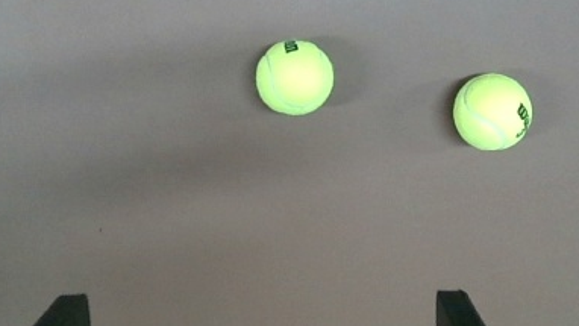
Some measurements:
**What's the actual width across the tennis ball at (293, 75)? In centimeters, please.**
6.5 cm.

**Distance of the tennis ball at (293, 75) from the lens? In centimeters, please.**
49.5 cm.

